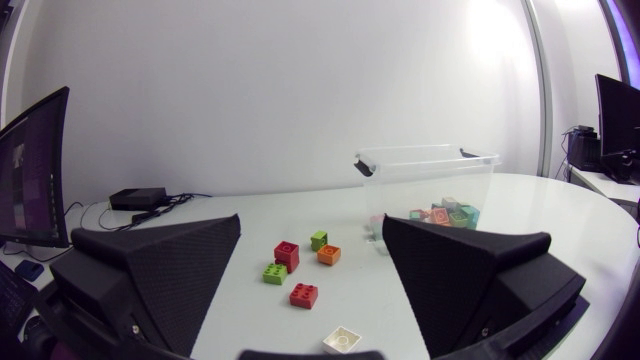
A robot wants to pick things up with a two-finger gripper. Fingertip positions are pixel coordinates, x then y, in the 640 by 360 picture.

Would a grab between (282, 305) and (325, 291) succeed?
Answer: Yes

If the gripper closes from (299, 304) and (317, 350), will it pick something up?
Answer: No

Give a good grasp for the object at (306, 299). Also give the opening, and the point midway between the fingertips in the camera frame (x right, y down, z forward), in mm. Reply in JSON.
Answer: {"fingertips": [[287, 294], [322, 301]], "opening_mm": 53, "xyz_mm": [-9, 195, 285]}

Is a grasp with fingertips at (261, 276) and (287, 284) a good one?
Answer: Yes

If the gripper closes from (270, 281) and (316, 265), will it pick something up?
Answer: No

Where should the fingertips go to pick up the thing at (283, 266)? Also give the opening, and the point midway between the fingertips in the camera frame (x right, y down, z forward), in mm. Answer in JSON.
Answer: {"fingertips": [[273, 258], [299, 267]], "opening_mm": 57, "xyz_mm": [-42, 171, 361]}

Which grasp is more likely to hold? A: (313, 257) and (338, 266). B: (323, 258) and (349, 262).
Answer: A

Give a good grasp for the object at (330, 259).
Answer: [[311, 254], [347, 263]]

